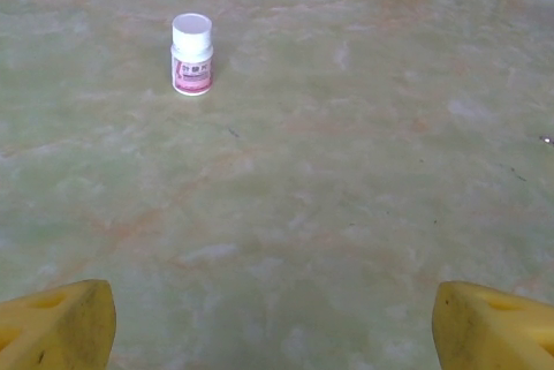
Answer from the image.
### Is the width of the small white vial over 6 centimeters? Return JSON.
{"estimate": false}

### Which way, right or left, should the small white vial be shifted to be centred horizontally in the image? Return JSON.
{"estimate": "right"}

